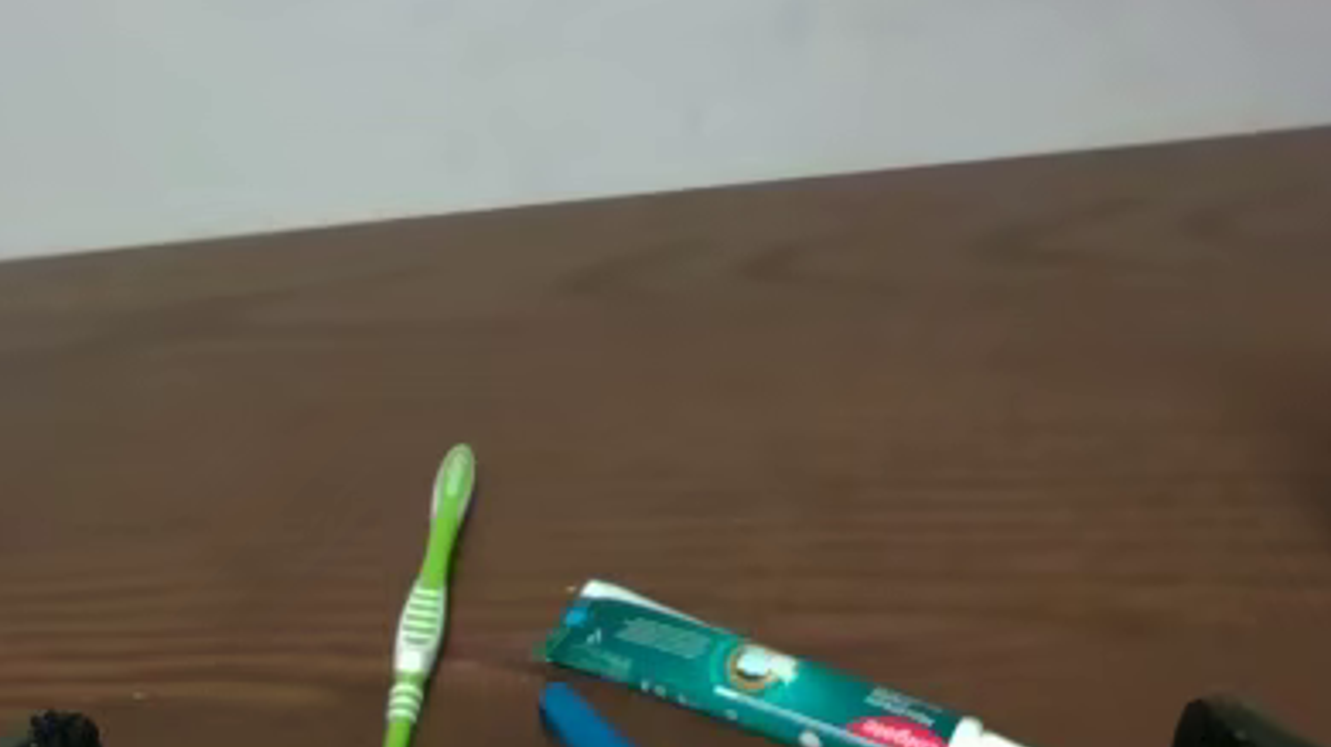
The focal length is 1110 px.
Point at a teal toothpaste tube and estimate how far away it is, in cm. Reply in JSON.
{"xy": [626, 639], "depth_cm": 31.6}
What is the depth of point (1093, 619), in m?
0.318
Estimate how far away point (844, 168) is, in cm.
60.5
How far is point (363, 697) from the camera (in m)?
0.324
